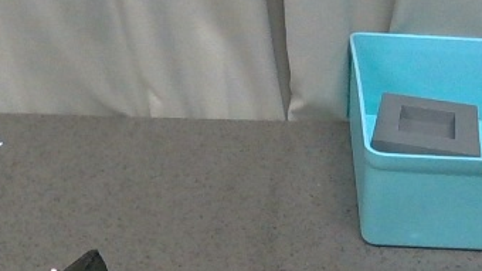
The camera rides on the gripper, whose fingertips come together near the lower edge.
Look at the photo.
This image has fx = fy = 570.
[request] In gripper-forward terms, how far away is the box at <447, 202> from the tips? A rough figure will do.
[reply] 30 cm
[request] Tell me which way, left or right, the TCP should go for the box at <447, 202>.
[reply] right
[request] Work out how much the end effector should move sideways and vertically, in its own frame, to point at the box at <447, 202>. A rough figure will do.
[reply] right 12 cm and down 19 cm
